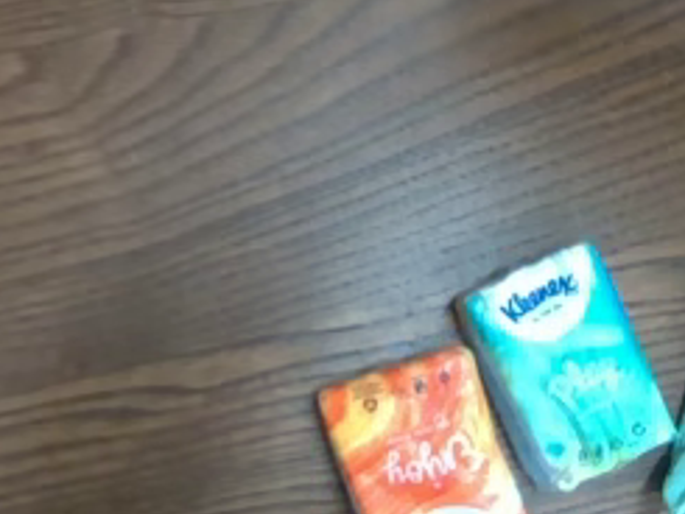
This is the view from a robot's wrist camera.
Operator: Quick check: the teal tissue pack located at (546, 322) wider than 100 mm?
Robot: No.
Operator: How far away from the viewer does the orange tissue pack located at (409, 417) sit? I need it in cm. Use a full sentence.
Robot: From where the picture was taken, the orange tissue pack located at (409, 417) is about 29.3 cm away.
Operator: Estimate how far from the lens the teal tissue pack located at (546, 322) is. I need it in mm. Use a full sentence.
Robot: The distance between the lens and the teal tissue pack located at (546, 322) is 303 mm.
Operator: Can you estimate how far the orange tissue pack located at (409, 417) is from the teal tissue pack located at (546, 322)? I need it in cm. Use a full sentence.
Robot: distance from the teal tissue pack located at (546, 322) to the orange tissue pack located at (409, 417) is roughly 5.5 cm
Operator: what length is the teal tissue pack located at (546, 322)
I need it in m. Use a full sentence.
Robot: The longest side of the teal tissue pack located at (546, 322) is approximately 0.072 m.
